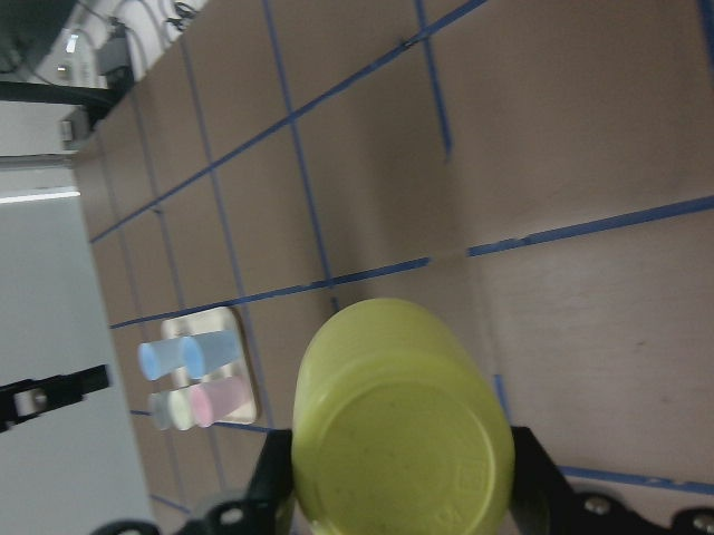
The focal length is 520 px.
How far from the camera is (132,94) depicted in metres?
1.062

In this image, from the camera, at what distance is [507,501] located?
14.3 cm

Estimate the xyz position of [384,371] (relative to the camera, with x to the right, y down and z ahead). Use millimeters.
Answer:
(5, 28, 136)

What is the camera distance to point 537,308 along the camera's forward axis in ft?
1.697

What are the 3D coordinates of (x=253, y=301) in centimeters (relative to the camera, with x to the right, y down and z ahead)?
(-18.7, 6.4, 88.3)

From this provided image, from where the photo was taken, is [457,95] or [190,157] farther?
[190,157]

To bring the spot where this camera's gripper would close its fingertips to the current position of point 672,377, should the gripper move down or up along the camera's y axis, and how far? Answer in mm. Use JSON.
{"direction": "down", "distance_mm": 37}

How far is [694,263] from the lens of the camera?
41.4cm

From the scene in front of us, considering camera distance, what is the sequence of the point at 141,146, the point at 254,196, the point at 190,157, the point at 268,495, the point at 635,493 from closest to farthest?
the point at 268,495 < the point at 635,493 < the point at 254,196 < the point at 190,157 < the point at 141,146

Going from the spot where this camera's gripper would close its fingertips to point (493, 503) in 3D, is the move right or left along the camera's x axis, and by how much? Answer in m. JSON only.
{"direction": "right", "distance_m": 0.025}

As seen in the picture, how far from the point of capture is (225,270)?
3.048 ft

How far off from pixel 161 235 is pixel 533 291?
830 mm

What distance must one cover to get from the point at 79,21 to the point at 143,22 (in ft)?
1.126

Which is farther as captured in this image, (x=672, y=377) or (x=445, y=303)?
(x=445, y=303)

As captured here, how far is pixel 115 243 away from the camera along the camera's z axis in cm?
128.4

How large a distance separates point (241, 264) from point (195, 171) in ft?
0.662

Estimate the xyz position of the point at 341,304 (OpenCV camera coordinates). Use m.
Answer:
(-0.030, 0.057, 0.726)

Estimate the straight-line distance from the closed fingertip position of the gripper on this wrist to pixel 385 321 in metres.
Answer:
0.043

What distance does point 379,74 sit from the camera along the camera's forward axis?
0.600 metres

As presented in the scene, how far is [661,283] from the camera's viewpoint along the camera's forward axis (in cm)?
43.4

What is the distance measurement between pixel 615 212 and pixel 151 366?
889 mm

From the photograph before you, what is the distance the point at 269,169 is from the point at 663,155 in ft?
1.752

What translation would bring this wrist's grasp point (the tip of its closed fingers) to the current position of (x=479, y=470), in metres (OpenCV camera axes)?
(0.021, -0.004, -0.020)

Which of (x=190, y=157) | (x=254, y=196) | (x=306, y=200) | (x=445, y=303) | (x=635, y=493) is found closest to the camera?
(x=635, y=493)

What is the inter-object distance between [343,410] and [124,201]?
120.9cm

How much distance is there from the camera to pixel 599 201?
45.6cm

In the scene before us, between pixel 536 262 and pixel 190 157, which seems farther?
pixel 190 157
